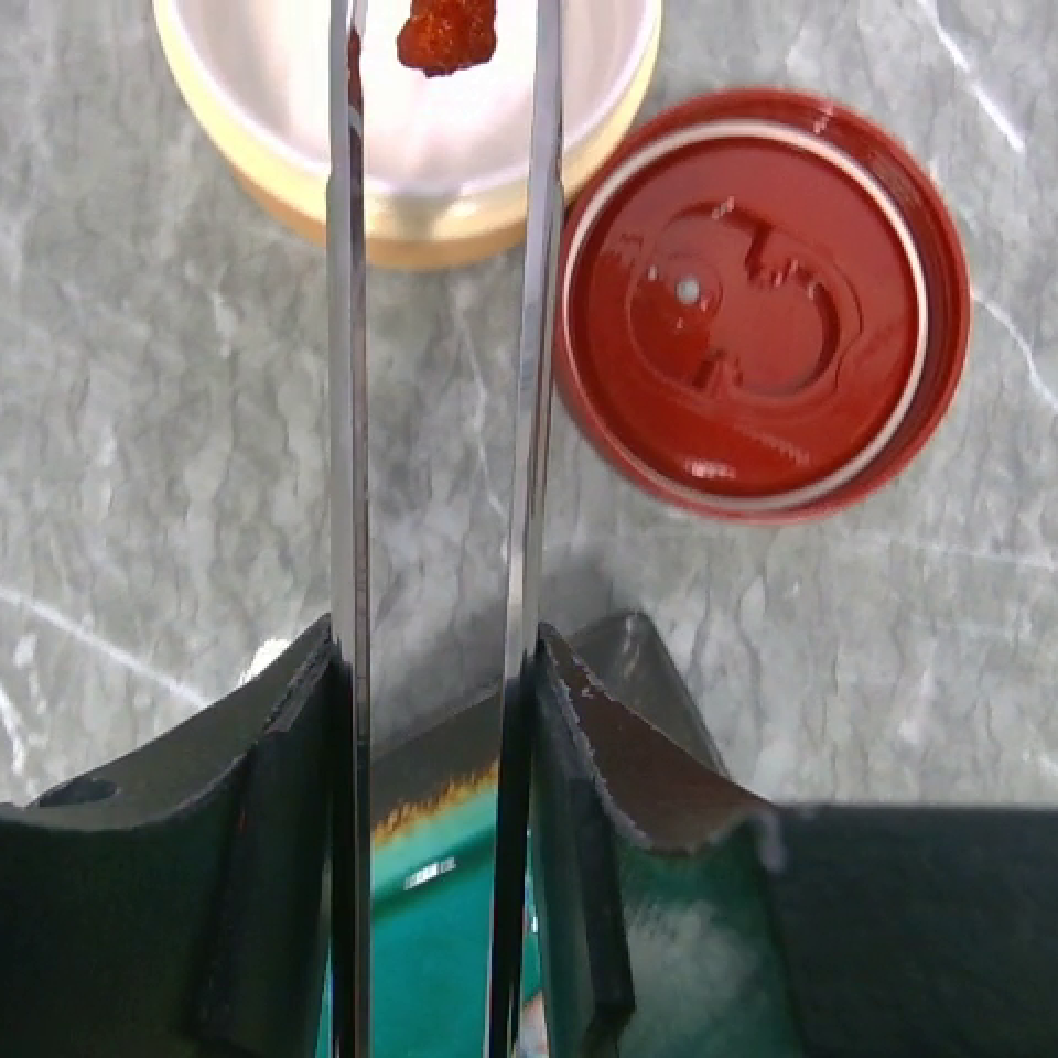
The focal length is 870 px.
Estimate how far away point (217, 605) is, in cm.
23.9
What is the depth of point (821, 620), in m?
0.256
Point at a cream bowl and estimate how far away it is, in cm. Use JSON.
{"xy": [448, 137], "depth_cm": 23.4}
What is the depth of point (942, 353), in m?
0.244
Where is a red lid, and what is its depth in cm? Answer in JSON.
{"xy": [768, 287], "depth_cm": 24.5}
